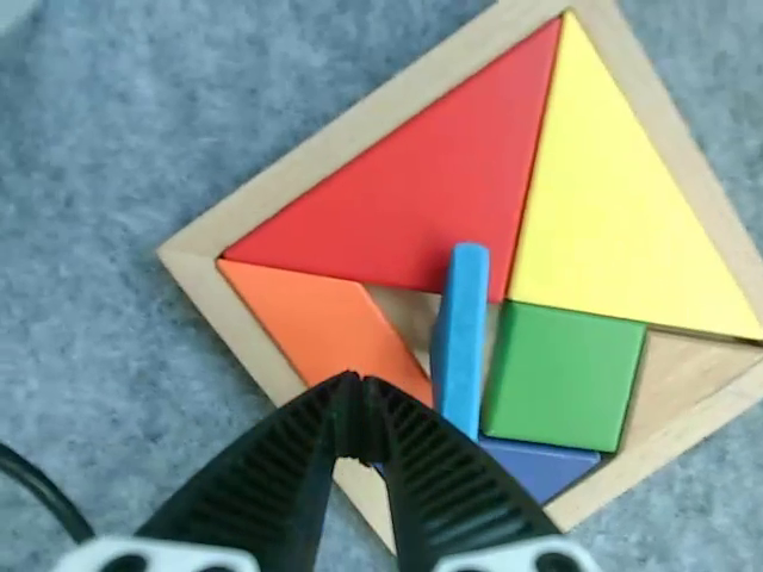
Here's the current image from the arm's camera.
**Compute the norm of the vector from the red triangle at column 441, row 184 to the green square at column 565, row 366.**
5.5 cm

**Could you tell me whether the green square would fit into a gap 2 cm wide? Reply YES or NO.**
NO

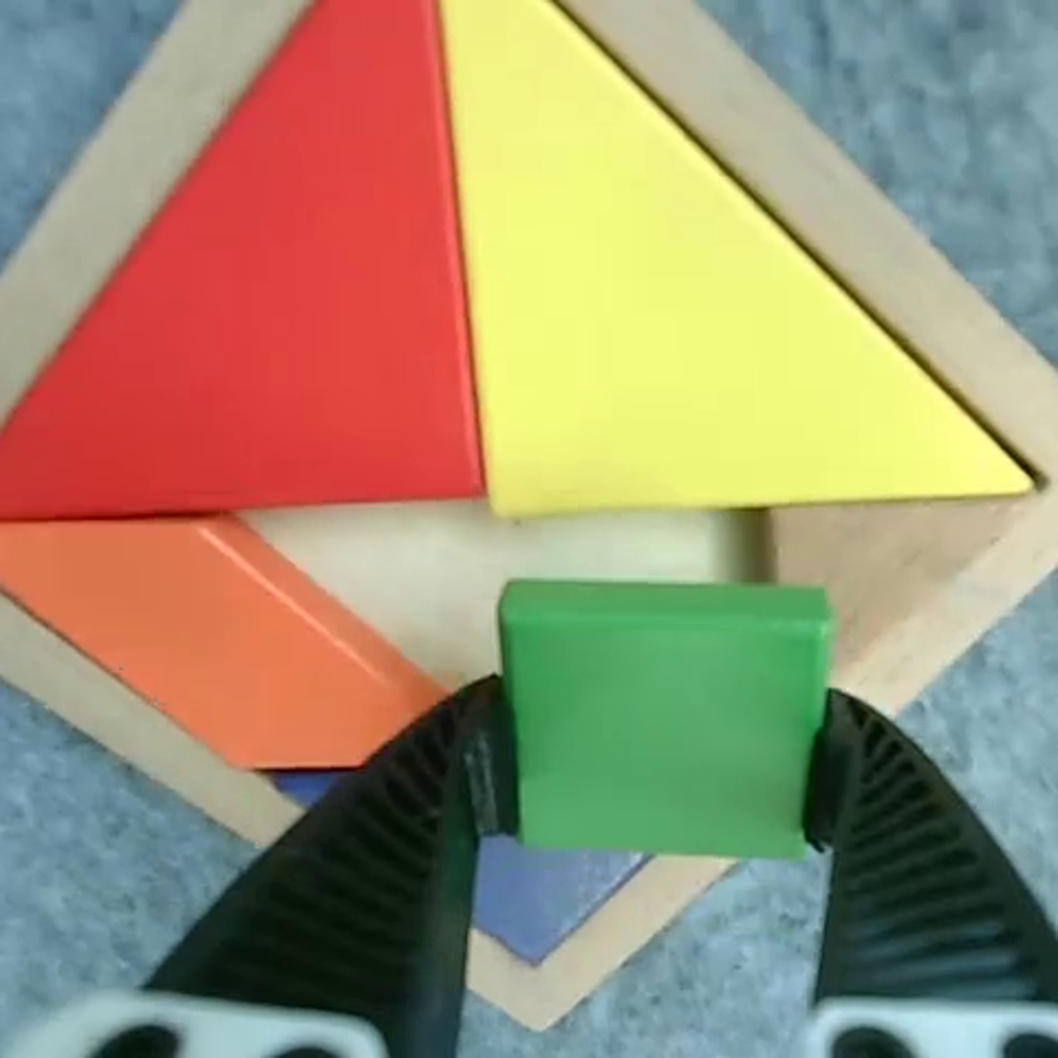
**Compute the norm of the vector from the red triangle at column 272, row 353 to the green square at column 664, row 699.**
6.2 cm

